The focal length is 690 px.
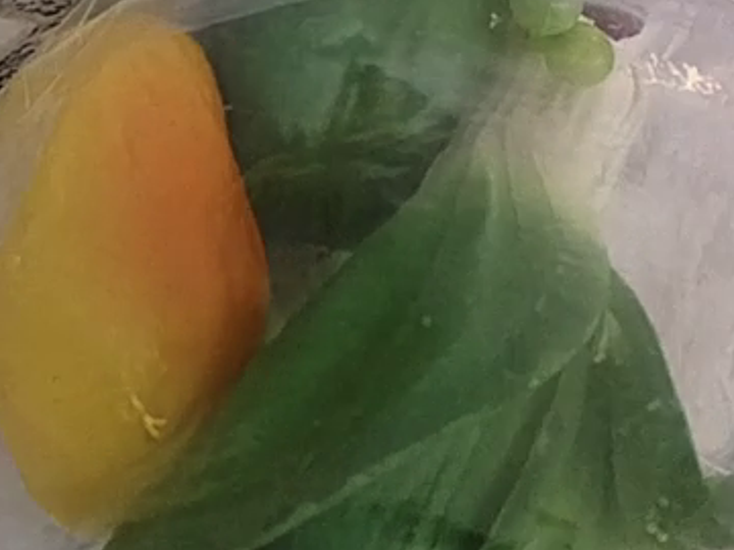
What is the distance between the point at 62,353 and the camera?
0.399 feet

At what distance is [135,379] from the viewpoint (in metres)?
0.12

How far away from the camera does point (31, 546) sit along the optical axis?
0.15 m

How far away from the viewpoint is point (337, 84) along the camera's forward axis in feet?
0.53

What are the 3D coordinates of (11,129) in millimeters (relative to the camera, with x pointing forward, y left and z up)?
(149, 86, 35)

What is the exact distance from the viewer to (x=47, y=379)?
12.1 cm

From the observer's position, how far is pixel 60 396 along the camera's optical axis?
0.12 metres

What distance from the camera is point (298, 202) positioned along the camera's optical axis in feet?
0.50

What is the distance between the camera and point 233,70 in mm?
160

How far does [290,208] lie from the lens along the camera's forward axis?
0.502ft
